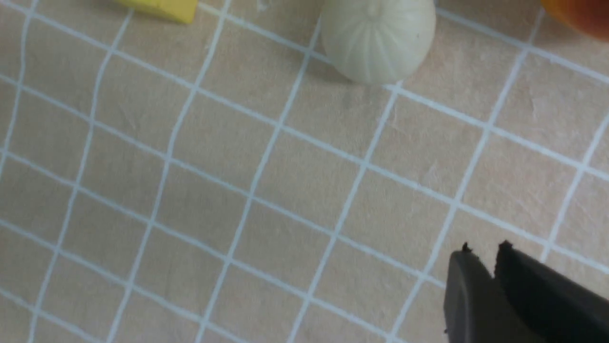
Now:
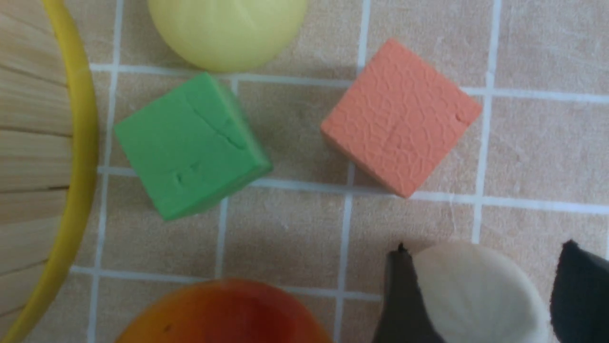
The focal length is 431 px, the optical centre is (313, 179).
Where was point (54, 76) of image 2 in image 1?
out of view
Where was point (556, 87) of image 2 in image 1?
out of view
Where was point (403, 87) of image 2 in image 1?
out of view
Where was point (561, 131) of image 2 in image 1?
out of view
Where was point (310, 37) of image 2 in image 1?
out of view
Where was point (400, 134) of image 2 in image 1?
out of view
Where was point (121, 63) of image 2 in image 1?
out of view
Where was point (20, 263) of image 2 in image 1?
out of view
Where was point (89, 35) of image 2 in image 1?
out of view
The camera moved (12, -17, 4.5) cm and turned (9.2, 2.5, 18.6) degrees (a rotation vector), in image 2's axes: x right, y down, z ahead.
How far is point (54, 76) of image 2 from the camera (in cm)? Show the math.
Same point in image 1: out of view, so can't triangulate
Depth by eye ≈ 16.5 cm
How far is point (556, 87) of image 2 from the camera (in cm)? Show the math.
Same point in image 1: out of view, so can't triangulate
Depth by eye ≈ 16.6 cm
